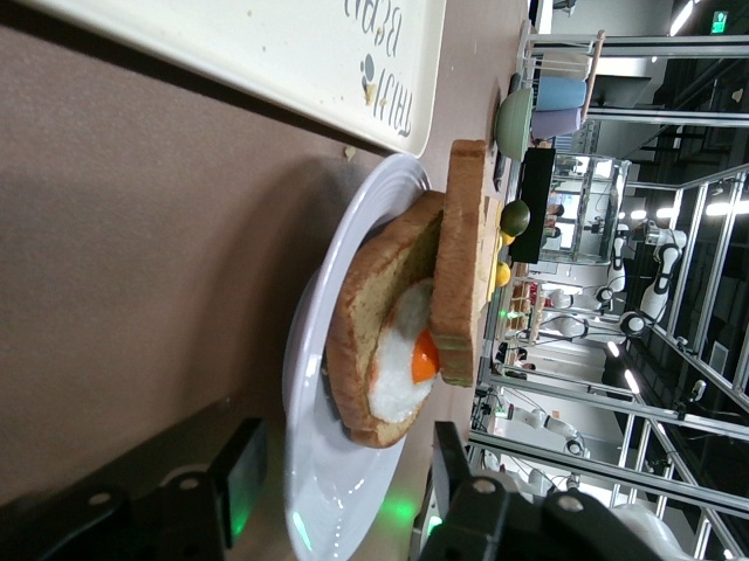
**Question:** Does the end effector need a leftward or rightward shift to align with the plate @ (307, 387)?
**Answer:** left

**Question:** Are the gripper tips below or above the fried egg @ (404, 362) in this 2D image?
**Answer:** below

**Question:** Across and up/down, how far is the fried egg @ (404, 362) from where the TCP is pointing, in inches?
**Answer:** 1.0 inches right, 0.5 inches up

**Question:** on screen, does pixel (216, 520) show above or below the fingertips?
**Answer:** below

